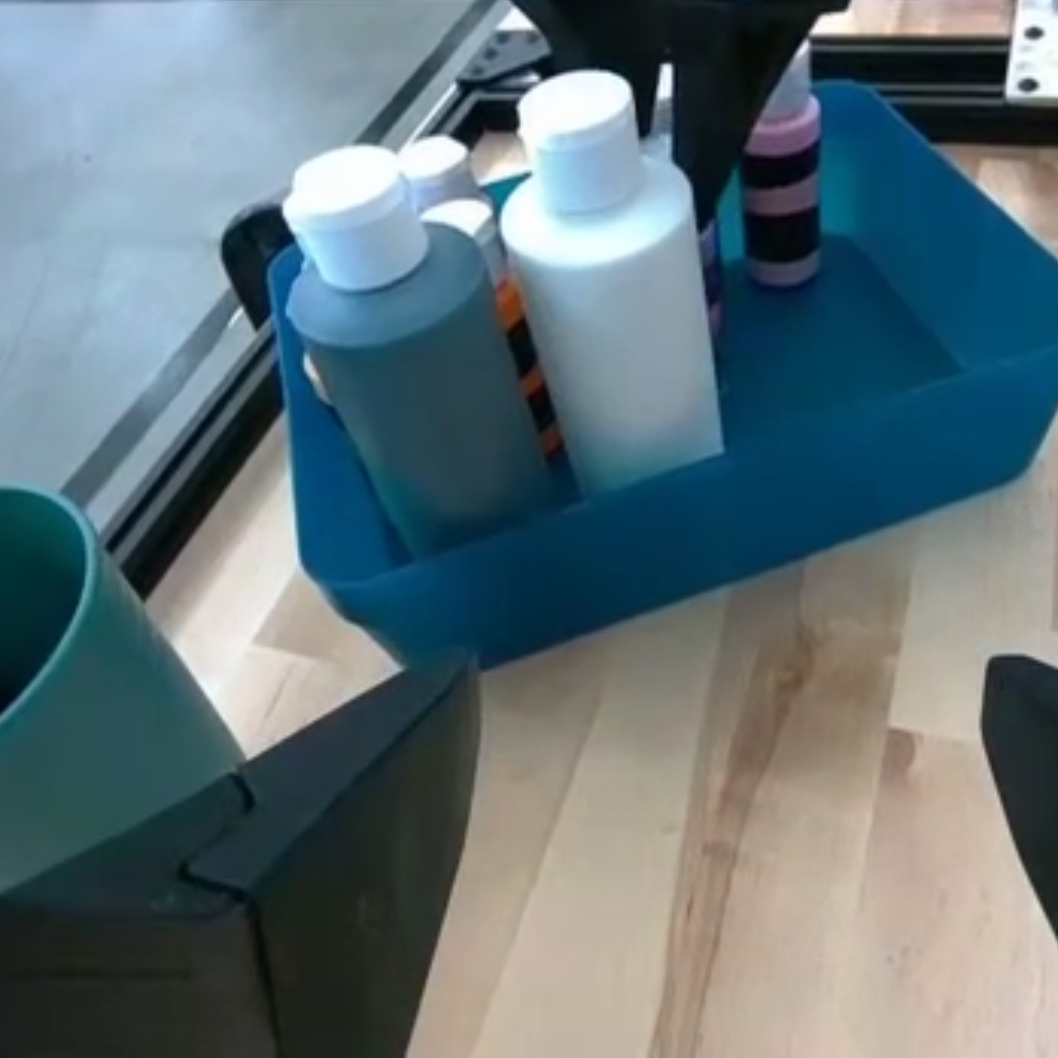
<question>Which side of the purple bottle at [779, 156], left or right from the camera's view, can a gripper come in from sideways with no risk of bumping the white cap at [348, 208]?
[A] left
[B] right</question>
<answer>B</answer>
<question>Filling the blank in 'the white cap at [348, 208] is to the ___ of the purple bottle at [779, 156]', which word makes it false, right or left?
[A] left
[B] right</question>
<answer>B</answer>
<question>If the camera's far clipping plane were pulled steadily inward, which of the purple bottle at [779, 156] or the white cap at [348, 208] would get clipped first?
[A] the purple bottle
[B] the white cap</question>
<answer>A</answer>
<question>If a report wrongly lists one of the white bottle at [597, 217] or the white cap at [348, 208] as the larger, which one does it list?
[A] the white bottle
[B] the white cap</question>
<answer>B</answer>
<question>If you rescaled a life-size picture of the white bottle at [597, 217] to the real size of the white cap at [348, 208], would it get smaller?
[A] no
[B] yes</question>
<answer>B</answer>
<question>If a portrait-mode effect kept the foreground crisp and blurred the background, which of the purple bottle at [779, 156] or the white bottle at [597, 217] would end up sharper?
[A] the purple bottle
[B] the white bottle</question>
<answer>B</answer>
